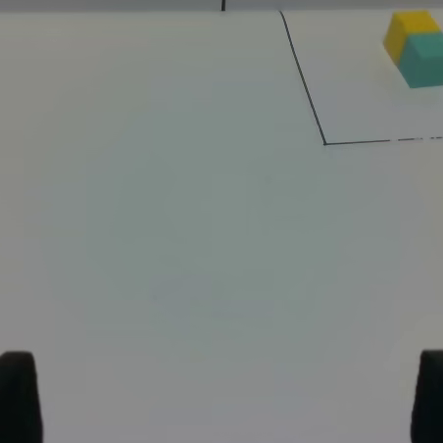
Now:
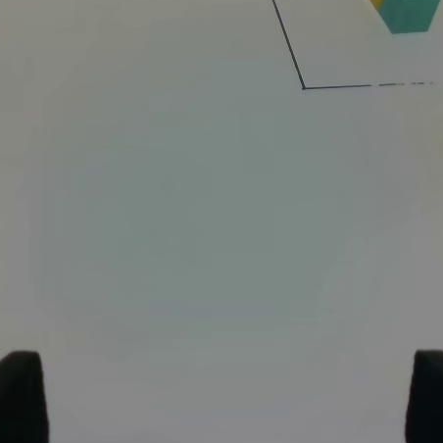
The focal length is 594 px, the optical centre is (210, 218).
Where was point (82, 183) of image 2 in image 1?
[117, 240]
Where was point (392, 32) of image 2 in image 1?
[411, 87]
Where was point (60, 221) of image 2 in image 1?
[96, 276]
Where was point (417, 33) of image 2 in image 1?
[435, 88]
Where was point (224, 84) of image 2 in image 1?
[250, 141]
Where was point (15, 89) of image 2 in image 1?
[54, 149]
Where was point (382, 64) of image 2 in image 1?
[401, 119]
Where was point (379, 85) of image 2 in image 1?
[398, 140]
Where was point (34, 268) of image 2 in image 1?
[73, 322]
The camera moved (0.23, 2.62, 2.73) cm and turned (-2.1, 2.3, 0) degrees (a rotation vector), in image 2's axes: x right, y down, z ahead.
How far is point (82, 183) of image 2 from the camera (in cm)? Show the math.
Match in image 1: (117, 240)
Lens distortion: small
With the camera's turn undone = (117, 240) rotated by (2.1, -2.3, 0) degrees = (92, 218)
Disparity in y = 218 - 183 = 35 px
Pixels from centre = 218 - 218 = 0 px
Depth = (focal length × move down - pixels from centre × move ahead) / disparity = (594 × 2.62 - 0 × 2.73) / 35 = (1556.28 - 0) / 35 = 1556.28 / 35 = 44.5 cm
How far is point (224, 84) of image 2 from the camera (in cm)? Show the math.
Match in image 1: (250, 141)
Lens distortion: small
With the camera's turn undone = (250, 141) rotated by (2.1, -2.3, 0) degrees = (226, 119)
Disparity in y = 119 - 84 = 35 px
Pixels from centre = 119 - 218 = -99 px
Depth = (focal length × move down - pixels from centre × move ahead) / disparity = (594 × 2.62 - (-99) × 2.73) / 35 = (1556.28 - (-270.27)) / 35 = 1826.55 / 35 = 52.2 cm
